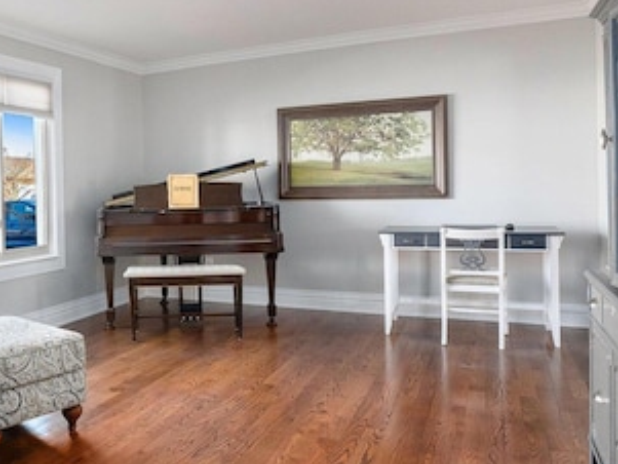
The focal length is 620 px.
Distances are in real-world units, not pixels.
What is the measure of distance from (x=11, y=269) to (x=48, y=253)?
1.69 feet

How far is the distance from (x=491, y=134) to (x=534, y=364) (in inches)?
77.3

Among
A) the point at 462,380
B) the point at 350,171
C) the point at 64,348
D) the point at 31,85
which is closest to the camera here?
the point at 64,348

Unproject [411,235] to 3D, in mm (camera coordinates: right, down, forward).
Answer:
(728, 11, 4965)

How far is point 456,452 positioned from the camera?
2.90m

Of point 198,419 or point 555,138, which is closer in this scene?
point 198,419

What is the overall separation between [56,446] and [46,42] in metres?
3.47

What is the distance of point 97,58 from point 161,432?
12.6ft

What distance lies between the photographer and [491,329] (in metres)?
5.29

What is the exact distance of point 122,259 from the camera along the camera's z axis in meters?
5.95

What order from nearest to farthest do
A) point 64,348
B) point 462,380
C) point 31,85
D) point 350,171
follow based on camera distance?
point 64,348
point 462,380
point 31,85
point 350,171

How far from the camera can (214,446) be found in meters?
2.81

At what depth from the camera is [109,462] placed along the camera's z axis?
8.46ft

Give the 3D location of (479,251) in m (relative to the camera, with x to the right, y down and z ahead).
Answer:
(1.22, 0.13, 5.05)

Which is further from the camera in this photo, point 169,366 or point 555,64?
point 555,64

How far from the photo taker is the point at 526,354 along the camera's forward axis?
15.0ft

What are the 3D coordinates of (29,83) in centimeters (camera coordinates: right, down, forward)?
(-229, -123, 472)

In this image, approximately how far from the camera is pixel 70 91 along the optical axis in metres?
5.17

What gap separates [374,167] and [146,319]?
2.41m

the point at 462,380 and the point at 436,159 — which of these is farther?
the point at 436,159

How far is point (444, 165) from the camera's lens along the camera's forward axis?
551cm

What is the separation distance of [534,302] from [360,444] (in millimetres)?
2973

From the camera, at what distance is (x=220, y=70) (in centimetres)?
600
